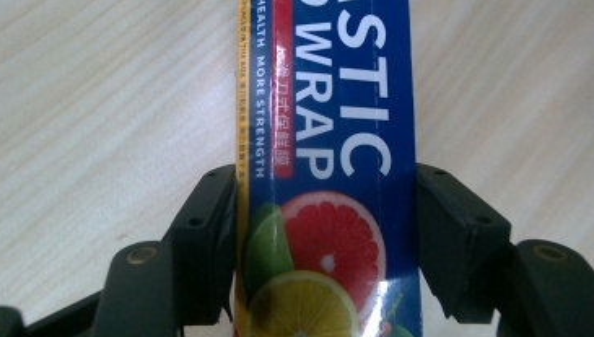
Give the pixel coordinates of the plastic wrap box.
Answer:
(334, 175)

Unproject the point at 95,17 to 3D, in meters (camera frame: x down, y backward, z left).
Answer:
(-0.061, -0.140, 0.082)

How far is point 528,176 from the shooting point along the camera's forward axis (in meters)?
0.176

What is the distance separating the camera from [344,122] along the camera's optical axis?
94 millimetres

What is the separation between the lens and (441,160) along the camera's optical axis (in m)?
0.166

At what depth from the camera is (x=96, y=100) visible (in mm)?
138

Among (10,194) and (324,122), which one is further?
(10,194)

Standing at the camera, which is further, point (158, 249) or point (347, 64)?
point (347, 64)

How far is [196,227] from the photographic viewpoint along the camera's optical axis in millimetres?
69

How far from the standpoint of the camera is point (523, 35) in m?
0.180

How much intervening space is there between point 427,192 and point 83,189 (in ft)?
0.409

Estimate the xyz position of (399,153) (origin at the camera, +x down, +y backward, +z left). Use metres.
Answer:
(-0.004, -0.095, -0.027)

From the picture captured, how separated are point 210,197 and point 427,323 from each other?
12.8cm

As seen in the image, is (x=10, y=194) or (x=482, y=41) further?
(x=482, y=41)

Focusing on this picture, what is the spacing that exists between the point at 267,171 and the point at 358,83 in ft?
0.113

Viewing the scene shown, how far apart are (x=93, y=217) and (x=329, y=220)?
0.326 ft

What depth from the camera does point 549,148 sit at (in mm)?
179

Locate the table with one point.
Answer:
(65, 95)

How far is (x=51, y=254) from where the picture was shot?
0.131 metres
